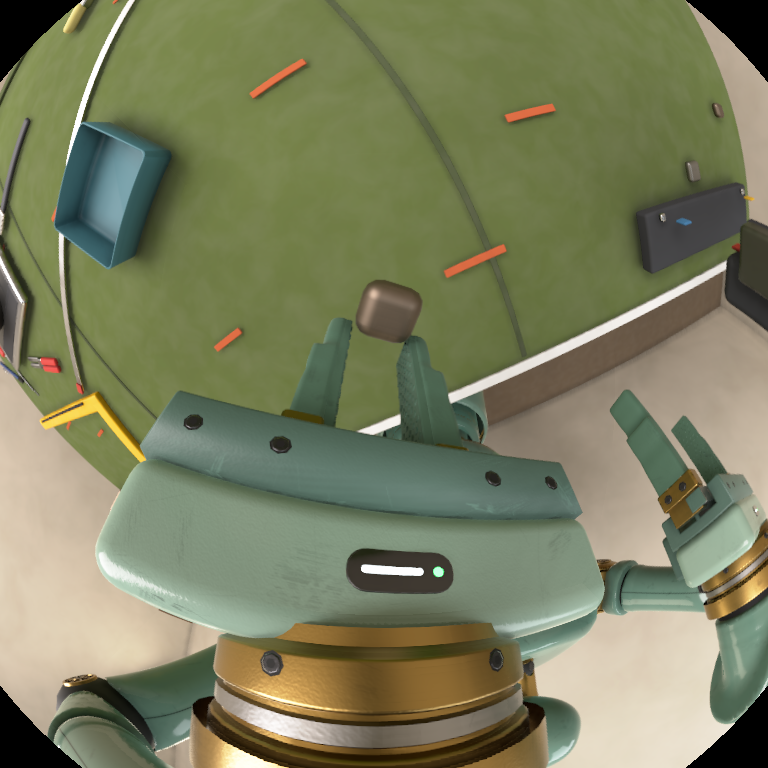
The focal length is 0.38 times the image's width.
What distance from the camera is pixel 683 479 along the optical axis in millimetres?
88

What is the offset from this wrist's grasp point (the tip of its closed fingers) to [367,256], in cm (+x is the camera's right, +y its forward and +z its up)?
(-1.4, 15.8, 12.2)

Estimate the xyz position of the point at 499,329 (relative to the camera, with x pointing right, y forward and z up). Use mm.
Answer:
(153, 364, 72)

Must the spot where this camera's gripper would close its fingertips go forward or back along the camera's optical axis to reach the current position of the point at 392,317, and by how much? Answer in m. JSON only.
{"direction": "back", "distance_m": 0.026}

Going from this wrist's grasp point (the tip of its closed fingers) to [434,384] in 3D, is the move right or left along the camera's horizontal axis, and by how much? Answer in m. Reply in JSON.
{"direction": "right", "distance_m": 0.024}

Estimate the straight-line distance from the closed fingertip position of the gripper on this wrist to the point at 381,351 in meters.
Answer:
0.23

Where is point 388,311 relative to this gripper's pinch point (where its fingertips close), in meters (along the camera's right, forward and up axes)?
(0.006, -0.028, 0.010)

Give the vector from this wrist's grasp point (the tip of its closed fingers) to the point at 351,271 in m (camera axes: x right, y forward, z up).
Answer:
(-0.033, 0.168, 0.108)

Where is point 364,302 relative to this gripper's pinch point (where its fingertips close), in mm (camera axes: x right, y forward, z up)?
(-4, -27, 14)

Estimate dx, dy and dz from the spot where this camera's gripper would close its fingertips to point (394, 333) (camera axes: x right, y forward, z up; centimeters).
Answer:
(0.9, -2.1, 0.1)

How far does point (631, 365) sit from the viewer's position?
1.22 metres

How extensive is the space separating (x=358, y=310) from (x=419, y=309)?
2.7cm

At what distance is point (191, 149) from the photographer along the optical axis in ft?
0.69

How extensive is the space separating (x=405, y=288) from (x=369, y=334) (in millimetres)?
26

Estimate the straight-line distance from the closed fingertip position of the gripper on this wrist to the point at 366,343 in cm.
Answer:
22.9

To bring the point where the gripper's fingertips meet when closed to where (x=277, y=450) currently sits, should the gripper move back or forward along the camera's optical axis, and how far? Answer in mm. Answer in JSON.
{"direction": "back", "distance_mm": 95}

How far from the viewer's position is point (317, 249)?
0.30 meters

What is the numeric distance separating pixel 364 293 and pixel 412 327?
27mm

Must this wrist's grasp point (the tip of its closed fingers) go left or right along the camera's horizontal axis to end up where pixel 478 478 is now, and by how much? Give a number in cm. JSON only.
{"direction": "right", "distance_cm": 2.7}

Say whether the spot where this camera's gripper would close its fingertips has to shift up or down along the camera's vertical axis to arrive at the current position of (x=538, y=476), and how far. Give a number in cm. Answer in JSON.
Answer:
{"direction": "down", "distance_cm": 4.7}
